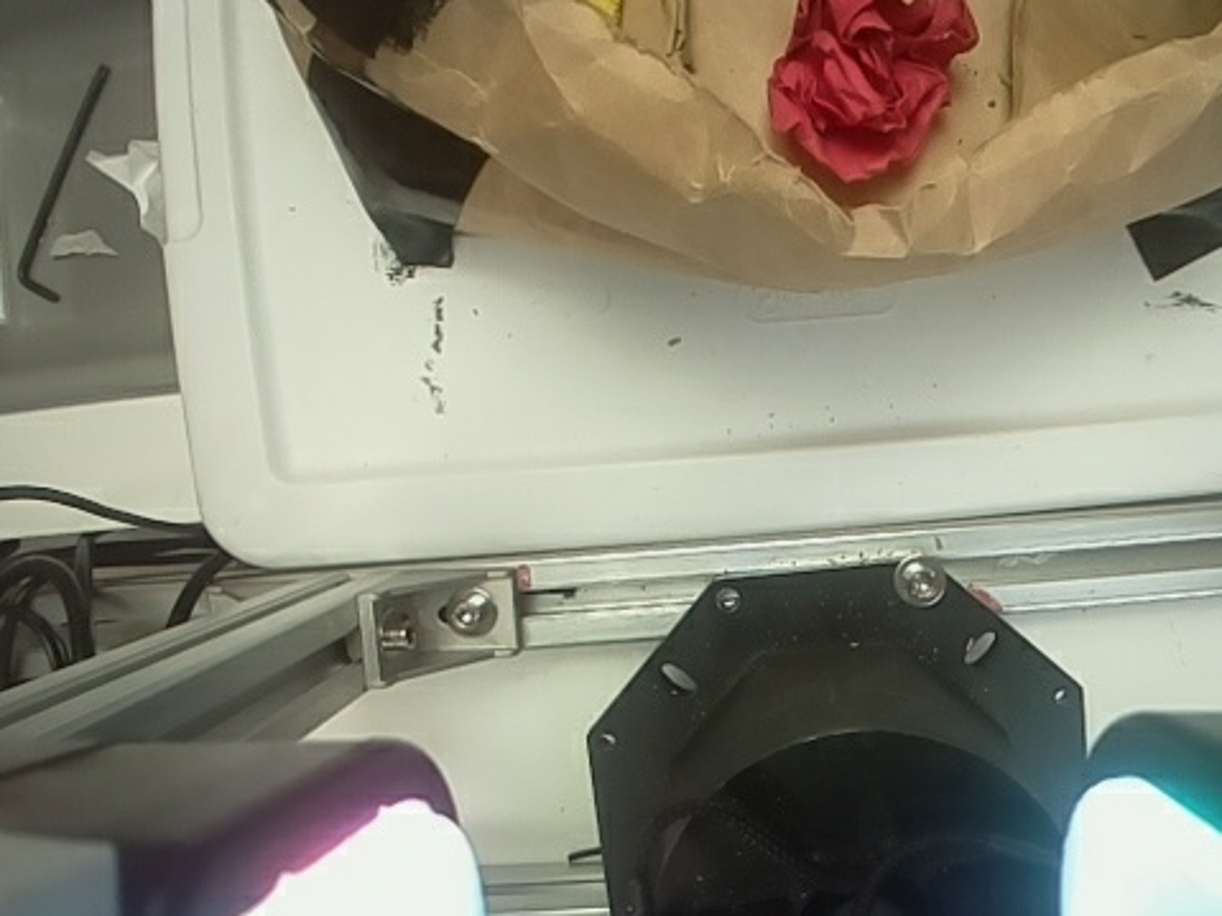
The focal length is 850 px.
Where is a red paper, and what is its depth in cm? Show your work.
Position in the image: (871, 62)
Opposite edges: (795, 28), (948, 98)
Size in pixels = √((948 − 795)² + (98 − 28)²) = 168 px
Real size ≈ 5.0 cm
Distance = focal length × real size / size in pixels = 850 × 5.0 / 168 = 25.3 cm
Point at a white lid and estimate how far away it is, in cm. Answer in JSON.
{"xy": [802, 399], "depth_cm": 26.6}
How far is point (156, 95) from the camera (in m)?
0.258
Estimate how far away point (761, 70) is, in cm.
26.2
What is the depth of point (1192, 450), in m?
0.267
